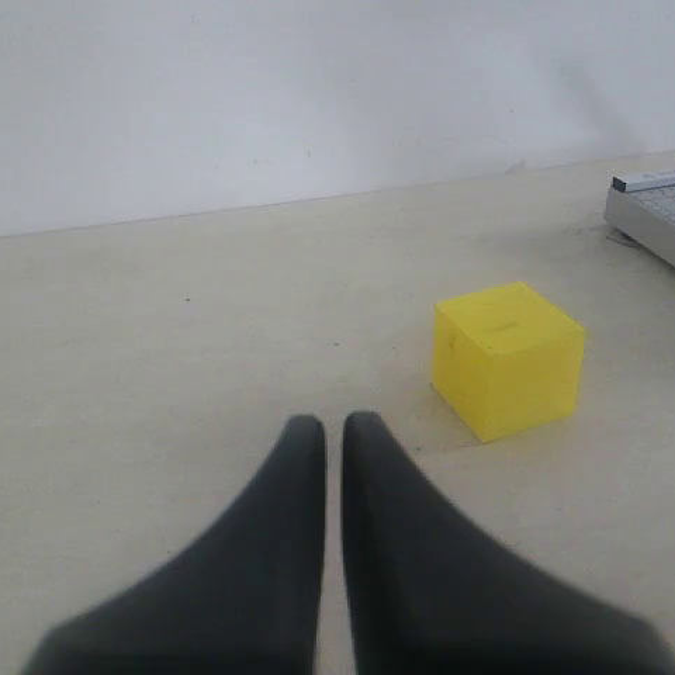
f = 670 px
Is the cube small enough across to fit a 7 centimeters opening? (yes/no)
no
How far away does the cube sit from the point where this was shot? No need to be exact. Tell me briefly.
Approximately 36 centimeters.
